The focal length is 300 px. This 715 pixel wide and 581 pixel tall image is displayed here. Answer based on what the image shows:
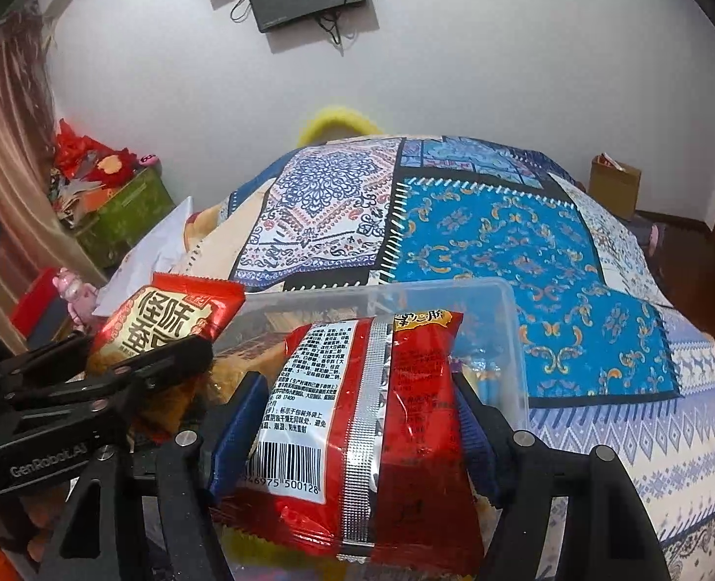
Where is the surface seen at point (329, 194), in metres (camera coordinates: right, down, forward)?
(-0.034, -0.115, 0.349)

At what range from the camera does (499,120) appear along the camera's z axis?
0.941 m

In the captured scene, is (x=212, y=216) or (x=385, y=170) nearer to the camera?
(x=385, y=170)

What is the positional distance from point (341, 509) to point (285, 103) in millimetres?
1298

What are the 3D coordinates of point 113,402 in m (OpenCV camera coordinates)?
(-0.081, 0.036, 0.071)

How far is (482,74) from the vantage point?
0.826 metres

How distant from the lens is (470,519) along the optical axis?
0.068m

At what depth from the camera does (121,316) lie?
13.5cm

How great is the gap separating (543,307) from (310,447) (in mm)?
191

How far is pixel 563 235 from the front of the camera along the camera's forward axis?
0.869 ft

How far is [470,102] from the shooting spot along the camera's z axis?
0.922m

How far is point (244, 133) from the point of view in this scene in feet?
3.767

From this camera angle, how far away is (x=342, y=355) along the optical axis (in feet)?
0.370

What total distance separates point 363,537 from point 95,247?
173.1 cm

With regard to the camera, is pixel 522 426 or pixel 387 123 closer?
pixel 522 426

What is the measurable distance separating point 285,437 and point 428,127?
47.51 inches

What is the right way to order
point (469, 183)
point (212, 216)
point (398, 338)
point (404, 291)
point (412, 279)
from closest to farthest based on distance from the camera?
point (398, 338) < point (404, 291) < point (412, 279) < point (469, 183) < point (212, 216)

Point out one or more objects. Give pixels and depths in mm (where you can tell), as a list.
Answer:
- clear bin (504, 322)
- quilted bed (484, 224): 288 mm
- red packet (362, 435): 86 mm
